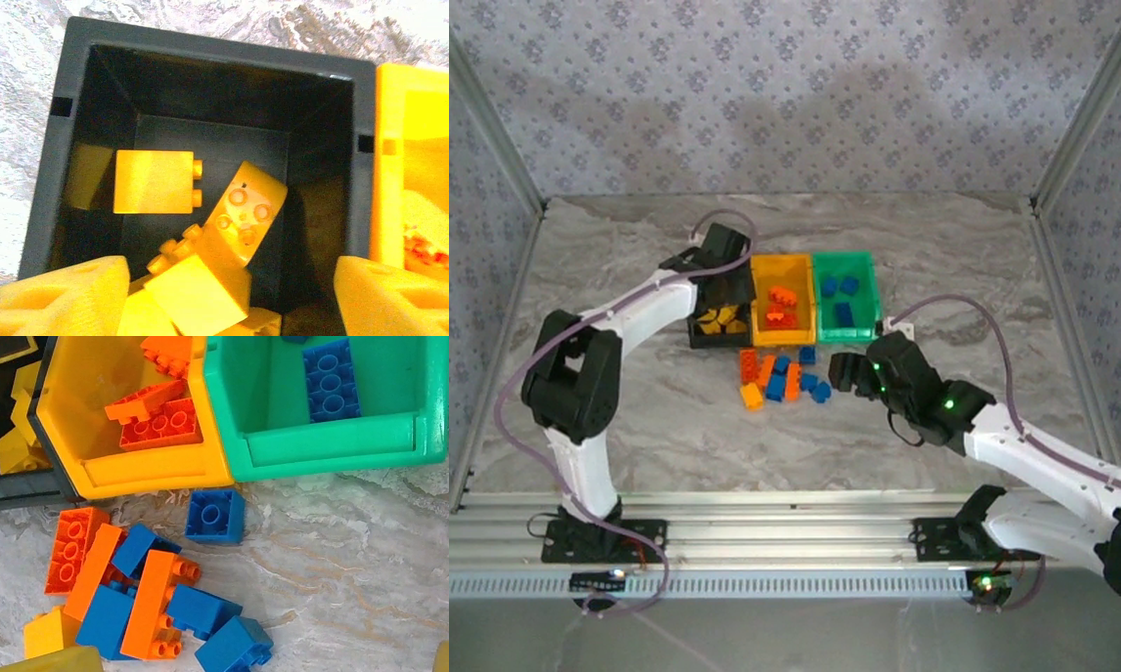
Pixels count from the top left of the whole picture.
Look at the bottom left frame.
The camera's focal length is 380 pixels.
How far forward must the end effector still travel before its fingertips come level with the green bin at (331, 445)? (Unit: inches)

5.4 inches

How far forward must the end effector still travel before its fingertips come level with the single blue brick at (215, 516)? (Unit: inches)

6.4 inches

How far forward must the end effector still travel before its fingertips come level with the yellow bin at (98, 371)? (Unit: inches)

9.3 inches

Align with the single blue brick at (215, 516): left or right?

left

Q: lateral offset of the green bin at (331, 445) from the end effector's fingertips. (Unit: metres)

right: 0.036 metres

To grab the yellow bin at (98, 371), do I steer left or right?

left

